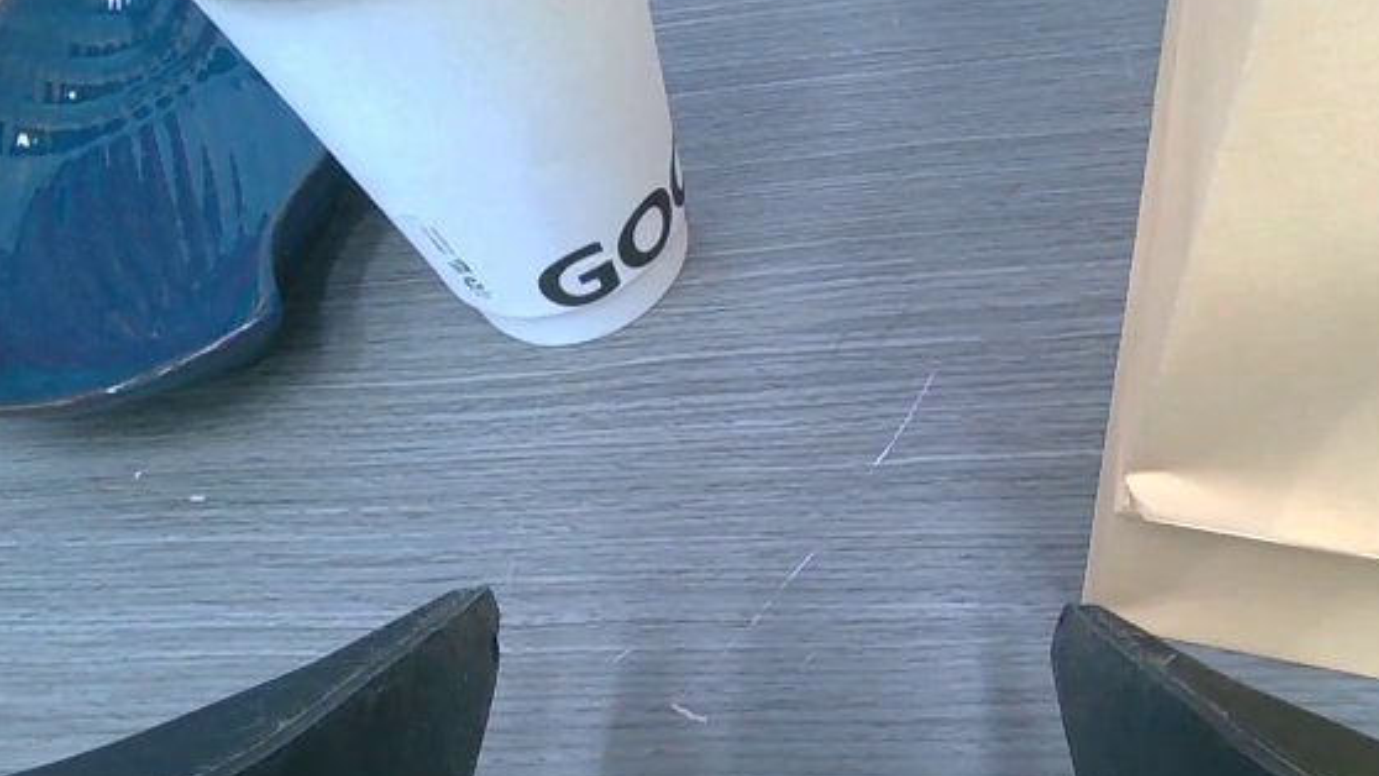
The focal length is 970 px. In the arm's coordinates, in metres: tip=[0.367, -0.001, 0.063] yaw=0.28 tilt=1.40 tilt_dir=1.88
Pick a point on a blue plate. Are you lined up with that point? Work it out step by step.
Blue plate: at (159, 181)
Going straight down, the gripper lands at: (811, 730)
Error right in the image: about -0.193 m
Error up in the image: about 0.168 m
Image right, in the arm's axes = (cos(yaw), sin(yaw)) = (cos(0.28), sin(0.28)) = (0.961, 0.276)
Image up, in the arm's axes = (-sin(yaw), cos(yaw)) = (-0.276, 0.961)
Move = error right * image right + error up * image up = -0.193 * (0.961, 0.276) + 0.168 * (-0.276, 0.961) = (-0.232, 0.108) m
New position = tip + move = (0.367, -0.001) + (-0.232, 0.108) = (0.135, 0.107) m
Distance to move = sqrt((-0.232)^2 + 0.108^2) = 0.256 m
Lined up (within 0.02 m)? 0.256 >= 0.02, so no
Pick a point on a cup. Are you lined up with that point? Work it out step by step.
Cup: at (473, 63)
Going straight down, the gripper lands at: (811, 730)
Error right in the image: about -0.048 m
Error up in the image: about 0.092 m
Image right, in the arm's axes = (cos(yaw), sin(yaw)) = (cos(0.28), sin(0.28)) = (0.961, 0.276)
Image up, in the arm's axes = (-sin(yaw), cos(yaw)) = (-0.276, 0.961)
Move = error right * image right + error up * image up = -0.048 * (0.961, 0.276) + 0.092 * (-0.276, 0.961) = (-0.072, 0.075) m
New position = tip + move = (0.367, -0.001) + (-0.072, 0.075) = (0.295, 0.074) m
Distance to move = sqrt((-0.072)^2 + 0.075^2) = 0.104 m
Lined up (within 0.02 m)? 0.104 >= 0.02, so no
